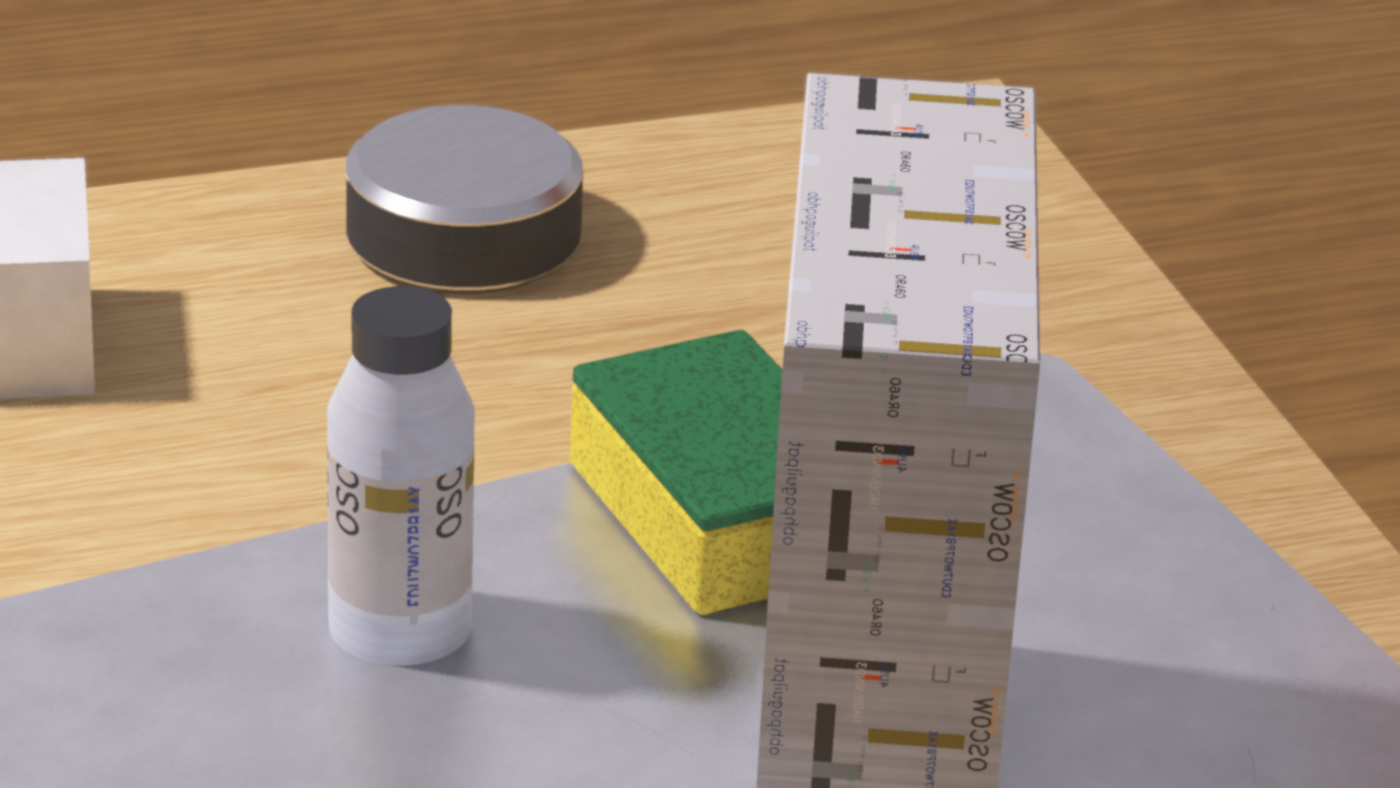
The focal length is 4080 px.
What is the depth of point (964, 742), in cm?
110.6
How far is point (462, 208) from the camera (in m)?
1.426
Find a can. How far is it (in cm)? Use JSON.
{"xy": [464, 199], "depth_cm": 143.1}
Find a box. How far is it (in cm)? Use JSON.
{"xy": [902, 436], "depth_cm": 105.6}
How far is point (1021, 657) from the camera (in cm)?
126.8
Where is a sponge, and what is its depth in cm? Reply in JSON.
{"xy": [687, 459], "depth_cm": 128.6}
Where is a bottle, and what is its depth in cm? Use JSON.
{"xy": [400, 484], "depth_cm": 121.5}
